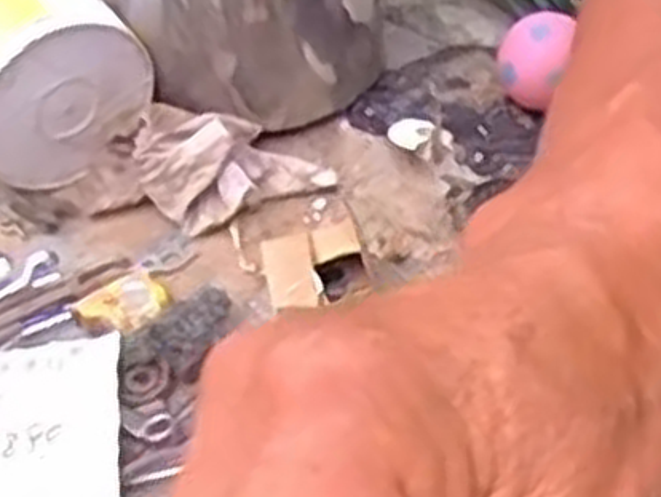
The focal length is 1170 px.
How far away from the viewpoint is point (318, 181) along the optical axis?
1.08 m

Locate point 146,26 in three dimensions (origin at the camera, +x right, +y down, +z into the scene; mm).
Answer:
(-166, -201, 1066)

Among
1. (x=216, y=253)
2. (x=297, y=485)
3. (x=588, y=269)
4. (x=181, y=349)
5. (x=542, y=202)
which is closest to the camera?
(x=297, y=485)

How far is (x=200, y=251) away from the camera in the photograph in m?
1.03

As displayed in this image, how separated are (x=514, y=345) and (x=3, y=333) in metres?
0.85

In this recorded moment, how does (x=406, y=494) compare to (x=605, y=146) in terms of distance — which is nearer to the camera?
(x=406, y=494)

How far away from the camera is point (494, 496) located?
0.17 m

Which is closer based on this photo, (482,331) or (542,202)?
(482,331)

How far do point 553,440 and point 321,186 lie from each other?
908 mm

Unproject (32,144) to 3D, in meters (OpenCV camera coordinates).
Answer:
(-0.265, -0.093, 1.068)

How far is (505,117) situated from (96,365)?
0.45 metres

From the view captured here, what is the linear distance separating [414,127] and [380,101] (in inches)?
3.28

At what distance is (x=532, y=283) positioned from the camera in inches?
7.58

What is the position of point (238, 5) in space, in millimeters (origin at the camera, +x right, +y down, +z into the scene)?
(-88, -234, 1130)

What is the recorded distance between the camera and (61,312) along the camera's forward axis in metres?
0.98

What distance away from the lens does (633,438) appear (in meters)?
0.18

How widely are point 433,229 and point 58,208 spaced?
13.49 inches

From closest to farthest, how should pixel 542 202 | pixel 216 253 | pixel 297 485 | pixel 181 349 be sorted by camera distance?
pixel 297 485 → pixel 542 202 → pixel 181 349 → pixel 216 253

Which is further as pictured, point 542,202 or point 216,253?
point 216,253

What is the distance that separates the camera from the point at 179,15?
1090 mm

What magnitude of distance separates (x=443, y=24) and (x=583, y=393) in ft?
3.68

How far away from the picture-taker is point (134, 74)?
1.08m

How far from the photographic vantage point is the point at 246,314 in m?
0.96
